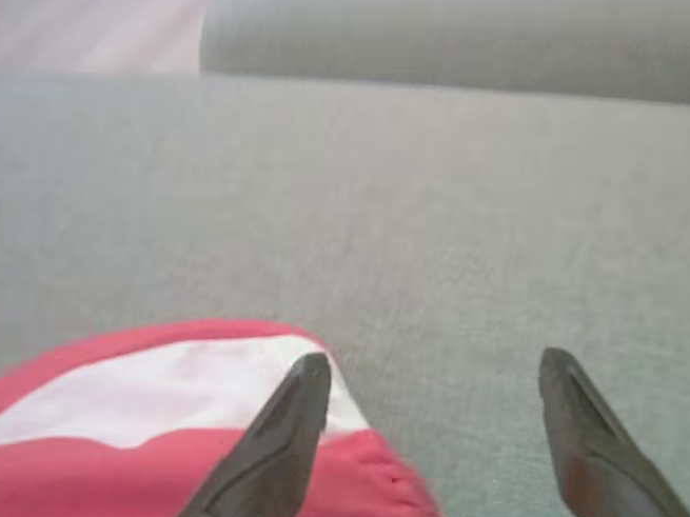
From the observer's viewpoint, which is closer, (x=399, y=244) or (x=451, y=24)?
(x=399, y=244)

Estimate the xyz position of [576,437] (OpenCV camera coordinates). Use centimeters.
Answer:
(3.6, 2.8, 7.4)

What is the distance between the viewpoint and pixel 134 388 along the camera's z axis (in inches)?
6.23

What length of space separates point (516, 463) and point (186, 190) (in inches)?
8.55

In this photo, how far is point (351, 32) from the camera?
0.49 m

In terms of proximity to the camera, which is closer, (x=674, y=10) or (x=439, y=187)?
(x=439, y=187)

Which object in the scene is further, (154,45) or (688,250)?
(154,45)

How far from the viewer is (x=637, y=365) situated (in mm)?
167

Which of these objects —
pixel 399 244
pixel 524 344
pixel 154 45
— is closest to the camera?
pixel 524 344

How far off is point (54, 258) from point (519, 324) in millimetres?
223

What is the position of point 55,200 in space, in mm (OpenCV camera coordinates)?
(-154, -30, 309)

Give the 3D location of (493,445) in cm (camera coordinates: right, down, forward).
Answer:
(4.8, 6.1, 16.0)

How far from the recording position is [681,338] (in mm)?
170

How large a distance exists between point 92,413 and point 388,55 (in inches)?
16.18

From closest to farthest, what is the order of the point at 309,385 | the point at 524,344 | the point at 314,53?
the point at 309,385, the point at 524,344, the point at 314,53

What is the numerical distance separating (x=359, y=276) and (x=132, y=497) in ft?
0.39

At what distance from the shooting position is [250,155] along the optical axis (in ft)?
1.00

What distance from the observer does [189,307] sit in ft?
0.75

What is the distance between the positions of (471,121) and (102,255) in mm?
202

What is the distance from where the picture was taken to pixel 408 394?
0.589 ft

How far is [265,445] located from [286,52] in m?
0.49

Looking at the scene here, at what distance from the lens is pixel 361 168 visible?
0.28 m

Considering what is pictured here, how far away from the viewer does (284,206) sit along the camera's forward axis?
0.869 feet
